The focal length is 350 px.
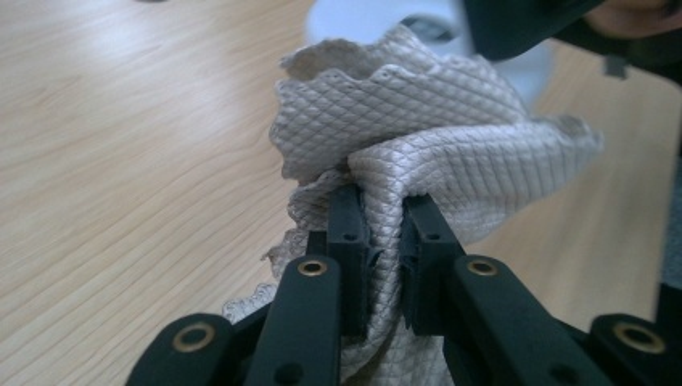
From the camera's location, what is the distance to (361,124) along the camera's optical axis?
9.4 cm

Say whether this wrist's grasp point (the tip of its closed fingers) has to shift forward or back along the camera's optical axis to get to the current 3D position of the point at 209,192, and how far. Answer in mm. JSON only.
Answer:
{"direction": "forward", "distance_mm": 101}

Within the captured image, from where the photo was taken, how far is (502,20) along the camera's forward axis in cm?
7.3

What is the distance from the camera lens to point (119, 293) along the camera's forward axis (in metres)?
0.17

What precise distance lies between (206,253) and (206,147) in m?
0.08

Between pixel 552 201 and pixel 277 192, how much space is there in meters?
0.18

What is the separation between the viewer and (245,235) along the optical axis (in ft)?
0.65

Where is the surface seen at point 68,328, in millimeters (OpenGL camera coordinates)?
(-125, -62, -158)

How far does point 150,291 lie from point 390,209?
0.463 feet

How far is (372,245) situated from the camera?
92mm

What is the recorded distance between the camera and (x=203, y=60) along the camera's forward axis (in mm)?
308

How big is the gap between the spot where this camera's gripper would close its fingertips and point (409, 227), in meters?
0.03

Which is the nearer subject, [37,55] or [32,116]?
[32,116]

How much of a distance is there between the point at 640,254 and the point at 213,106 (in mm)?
307

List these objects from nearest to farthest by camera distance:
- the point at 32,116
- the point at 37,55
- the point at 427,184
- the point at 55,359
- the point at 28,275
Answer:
the point at 427,184 → the point at 55,359 → the point at 28,275 → the point at 32,116 → the point at 37,55

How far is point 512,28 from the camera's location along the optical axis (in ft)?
0.24

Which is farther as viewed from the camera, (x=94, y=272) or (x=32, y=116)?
(x=32, y=116)

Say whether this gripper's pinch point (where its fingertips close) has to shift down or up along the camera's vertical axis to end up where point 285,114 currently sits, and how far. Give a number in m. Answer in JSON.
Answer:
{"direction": "up", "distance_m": 0.029}

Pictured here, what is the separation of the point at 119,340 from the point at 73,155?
13.6cm

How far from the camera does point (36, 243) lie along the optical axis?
0.18 m

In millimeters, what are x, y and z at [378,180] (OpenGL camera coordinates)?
(10, 3, -94)

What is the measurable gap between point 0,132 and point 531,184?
31.3 centimetres

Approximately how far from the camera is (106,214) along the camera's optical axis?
0.20 m

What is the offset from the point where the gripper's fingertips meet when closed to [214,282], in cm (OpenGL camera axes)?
(-7.5, -3.8, -6.5)

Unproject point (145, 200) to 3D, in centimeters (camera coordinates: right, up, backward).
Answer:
(-11.7, -0.4, -20.7)

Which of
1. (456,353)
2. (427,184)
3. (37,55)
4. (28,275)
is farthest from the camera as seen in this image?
(37,55)
